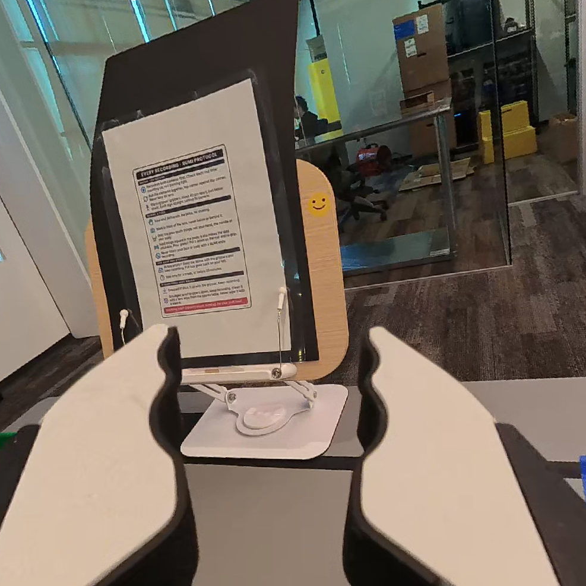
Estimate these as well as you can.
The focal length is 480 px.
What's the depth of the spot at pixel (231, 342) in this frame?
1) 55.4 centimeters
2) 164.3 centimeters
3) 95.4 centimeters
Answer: 1)
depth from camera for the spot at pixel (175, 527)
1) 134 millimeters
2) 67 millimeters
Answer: 2)
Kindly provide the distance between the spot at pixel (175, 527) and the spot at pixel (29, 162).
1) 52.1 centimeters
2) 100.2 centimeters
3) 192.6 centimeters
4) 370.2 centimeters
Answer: 4)
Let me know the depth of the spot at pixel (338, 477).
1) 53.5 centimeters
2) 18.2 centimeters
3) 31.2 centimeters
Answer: 1)
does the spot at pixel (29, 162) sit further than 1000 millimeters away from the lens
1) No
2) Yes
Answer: 2)
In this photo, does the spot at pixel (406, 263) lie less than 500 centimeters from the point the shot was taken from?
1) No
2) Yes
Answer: 2)
